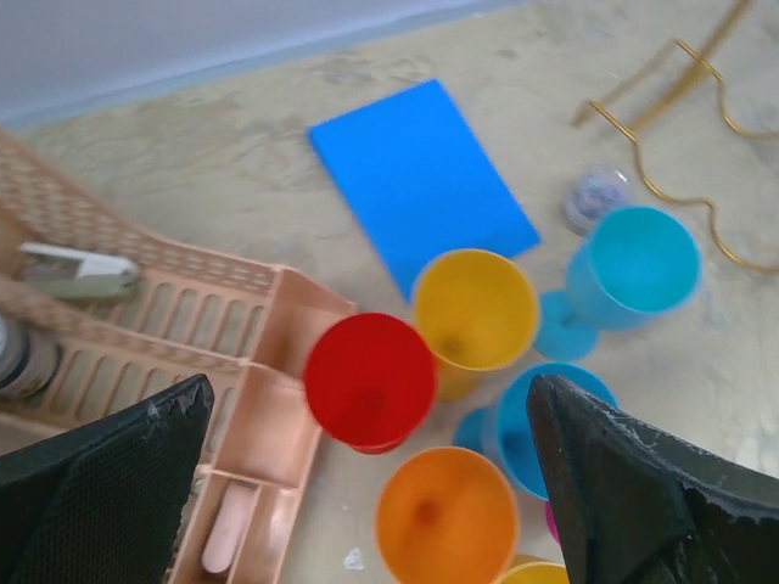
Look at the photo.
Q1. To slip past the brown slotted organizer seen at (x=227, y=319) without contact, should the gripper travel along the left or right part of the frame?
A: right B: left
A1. A

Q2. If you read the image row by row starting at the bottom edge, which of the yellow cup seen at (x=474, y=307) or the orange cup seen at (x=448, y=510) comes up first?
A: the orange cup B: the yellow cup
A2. A

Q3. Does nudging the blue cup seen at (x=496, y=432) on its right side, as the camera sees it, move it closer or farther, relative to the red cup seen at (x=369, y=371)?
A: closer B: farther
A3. A

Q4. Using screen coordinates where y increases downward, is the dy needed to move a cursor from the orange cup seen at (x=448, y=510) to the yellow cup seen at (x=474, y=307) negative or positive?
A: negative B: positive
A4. A

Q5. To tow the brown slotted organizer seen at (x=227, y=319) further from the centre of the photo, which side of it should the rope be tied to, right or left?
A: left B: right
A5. A

